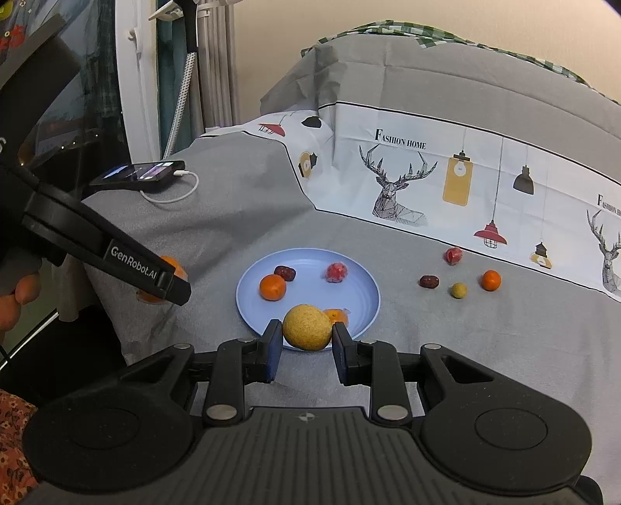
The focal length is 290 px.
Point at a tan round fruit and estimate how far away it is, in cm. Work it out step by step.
Location: (307, 327)
Edge pixels: (282, 326), (331, 329)
Apparent size = √((331 − 282)² + (329 − 326)²) = 49 px
True size ≈ 2.4 cm
Distance = focal length × true size / apparent size = 290 × 2.4 / 49 = 14.2 cm
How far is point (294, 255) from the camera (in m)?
0.47
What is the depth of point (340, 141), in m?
0.68
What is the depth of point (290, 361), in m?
0.34
